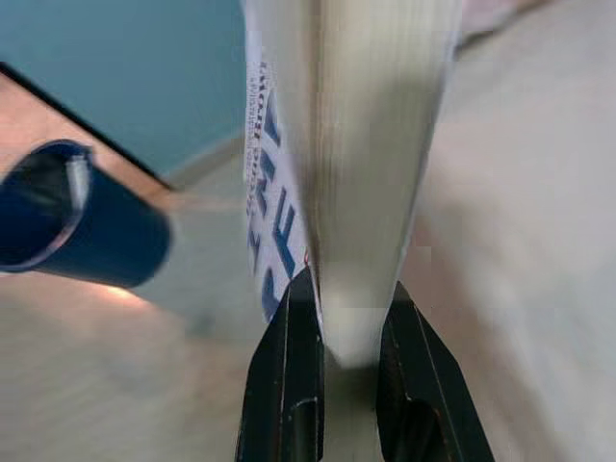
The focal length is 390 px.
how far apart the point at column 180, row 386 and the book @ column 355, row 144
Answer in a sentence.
They're about 92.5 cm apart.

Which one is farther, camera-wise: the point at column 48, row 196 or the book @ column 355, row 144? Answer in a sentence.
The point at column 48, row 196 is farther.

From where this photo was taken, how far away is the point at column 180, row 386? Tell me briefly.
Somewhere near 85.6 cm.

